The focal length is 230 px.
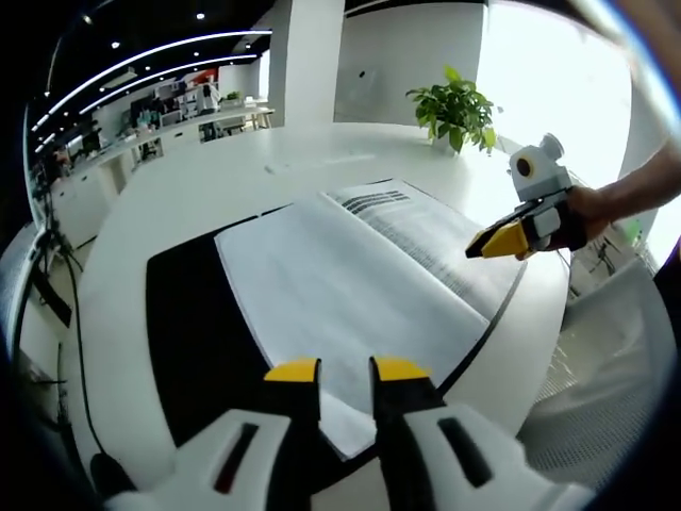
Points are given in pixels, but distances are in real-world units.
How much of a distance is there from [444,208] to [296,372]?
1.198 feet

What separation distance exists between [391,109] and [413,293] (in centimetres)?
315.3

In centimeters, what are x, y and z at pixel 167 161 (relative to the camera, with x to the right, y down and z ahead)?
(-64.9, -34.6, 58.0)

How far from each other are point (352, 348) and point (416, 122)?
2.960 m

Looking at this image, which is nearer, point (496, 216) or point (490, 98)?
point (496, 216)

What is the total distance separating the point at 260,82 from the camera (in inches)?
184.18

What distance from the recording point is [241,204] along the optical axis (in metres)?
0.339

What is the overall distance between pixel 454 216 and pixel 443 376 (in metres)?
0.273

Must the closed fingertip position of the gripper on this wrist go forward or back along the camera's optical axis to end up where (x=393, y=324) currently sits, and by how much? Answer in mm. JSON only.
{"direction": "forward", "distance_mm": 75}

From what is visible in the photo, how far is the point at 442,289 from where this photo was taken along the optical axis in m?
0.220

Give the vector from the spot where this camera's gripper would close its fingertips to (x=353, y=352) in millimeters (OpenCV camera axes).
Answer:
(4, 20, 55)

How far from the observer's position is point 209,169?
0.472 metres

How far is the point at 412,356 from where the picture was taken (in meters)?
0.168

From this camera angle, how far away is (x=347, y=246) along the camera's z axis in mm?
263

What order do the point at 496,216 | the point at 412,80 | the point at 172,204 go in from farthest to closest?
the point at 412,80 → the point at 496,216 → the point at 172,204

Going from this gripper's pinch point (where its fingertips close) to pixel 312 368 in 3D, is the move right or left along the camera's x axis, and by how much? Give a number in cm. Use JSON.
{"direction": "left", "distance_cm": 1.8}

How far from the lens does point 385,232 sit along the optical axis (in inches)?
11.22

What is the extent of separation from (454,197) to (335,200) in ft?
0.875

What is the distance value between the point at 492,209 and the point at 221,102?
15.088 feet

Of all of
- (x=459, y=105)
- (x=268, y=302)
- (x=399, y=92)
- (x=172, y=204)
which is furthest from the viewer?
(x=399, y=92)

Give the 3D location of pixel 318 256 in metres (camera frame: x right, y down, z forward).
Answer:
(-0.029, 0.001, 0.252)

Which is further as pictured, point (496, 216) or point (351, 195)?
point (496, 216)

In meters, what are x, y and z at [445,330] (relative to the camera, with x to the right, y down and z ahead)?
(0.093, 0.069, 0.185)

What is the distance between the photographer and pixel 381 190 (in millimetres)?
385

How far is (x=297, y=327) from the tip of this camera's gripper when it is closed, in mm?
83

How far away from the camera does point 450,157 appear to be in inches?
28.83

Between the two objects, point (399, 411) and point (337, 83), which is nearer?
point (399, 411)
